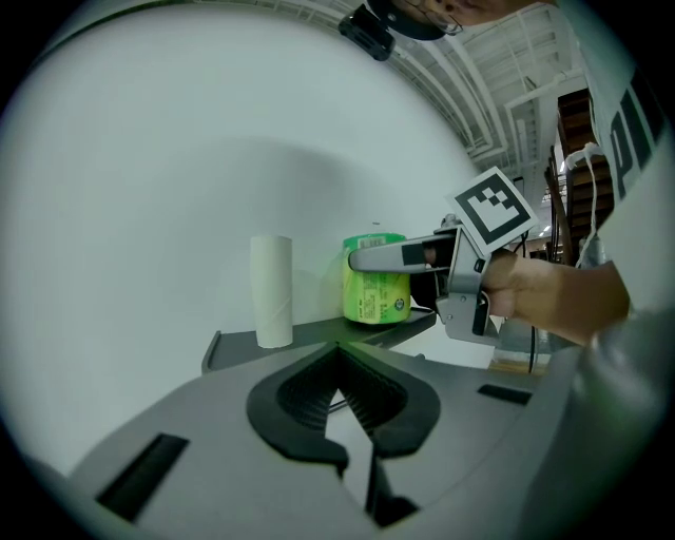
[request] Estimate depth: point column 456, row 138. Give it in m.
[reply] It's 0.98 metres away.
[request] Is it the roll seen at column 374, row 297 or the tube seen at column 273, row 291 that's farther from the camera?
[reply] It would be the roll.
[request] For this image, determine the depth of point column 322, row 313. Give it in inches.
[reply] Roughly 9 inches from the viewpoint.
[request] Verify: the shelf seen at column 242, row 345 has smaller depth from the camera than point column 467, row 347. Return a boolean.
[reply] true
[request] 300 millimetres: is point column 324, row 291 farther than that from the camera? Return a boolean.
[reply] false
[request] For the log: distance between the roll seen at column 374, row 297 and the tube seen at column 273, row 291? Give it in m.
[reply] Around 0.11 metres.
